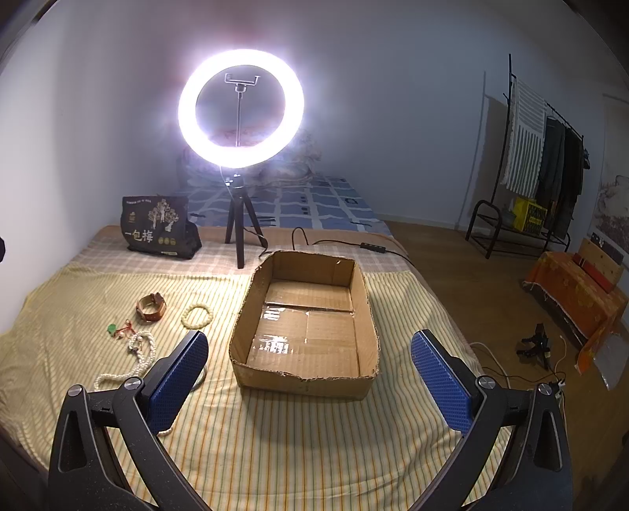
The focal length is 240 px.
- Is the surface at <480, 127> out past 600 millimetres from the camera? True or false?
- True
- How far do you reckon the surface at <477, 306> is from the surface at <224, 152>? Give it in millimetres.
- Roughly 1244 millimetres
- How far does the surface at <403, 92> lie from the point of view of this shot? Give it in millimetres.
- Roughly 1375 millimetres
